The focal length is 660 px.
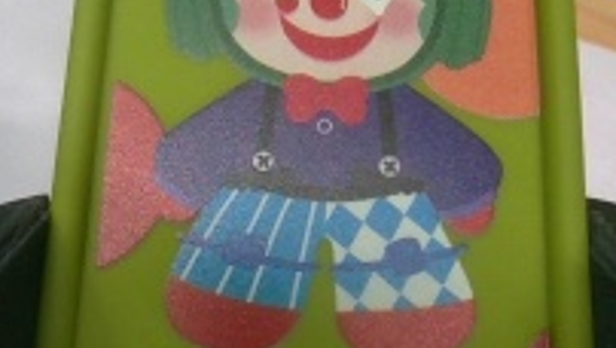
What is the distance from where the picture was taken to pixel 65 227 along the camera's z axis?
0.084m

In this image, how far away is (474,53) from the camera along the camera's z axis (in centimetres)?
9.3

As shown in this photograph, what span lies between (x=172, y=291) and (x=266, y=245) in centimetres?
1.4

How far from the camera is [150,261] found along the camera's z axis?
0.084m

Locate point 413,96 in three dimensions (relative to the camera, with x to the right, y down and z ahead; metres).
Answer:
(0.014, -0.010, 0.092)

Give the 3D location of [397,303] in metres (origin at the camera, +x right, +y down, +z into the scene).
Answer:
(0.011, 0.017, 0.085)

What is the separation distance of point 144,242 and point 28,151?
21.6 centimetres

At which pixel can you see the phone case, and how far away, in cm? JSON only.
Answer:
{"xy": [324, 172], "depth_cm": 8.8}

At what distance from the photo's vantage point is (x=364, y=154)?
0.292 ft

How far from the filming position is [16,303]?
0.247 feet

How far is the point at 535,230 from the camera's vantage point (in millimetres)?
88

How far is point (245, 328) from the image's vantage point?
0.083 m

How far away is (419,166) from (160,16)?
1.61 inches

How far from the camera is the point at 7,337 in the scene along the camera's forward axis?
7.3 cm
